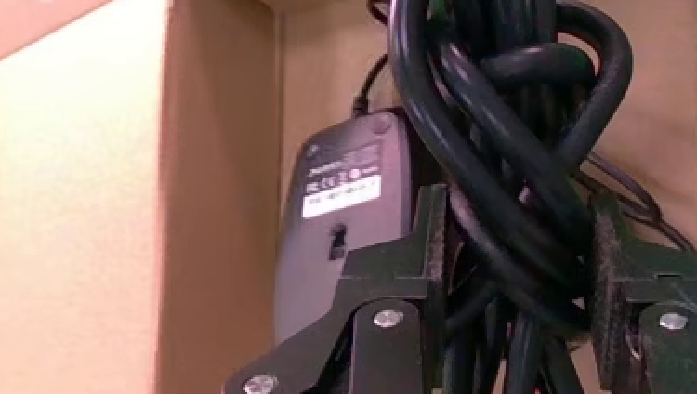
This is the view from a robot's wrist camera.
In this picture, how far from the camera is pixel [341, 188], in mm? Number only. 257
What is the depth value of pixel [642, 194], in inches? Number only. 9.2
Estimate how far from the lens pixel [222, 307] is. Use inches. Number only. 11.5
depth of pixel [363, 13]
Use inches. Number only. 12.1
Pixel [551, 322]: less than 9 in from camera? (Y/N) Y
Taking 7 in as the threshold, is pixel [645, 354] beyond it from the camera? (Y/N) N
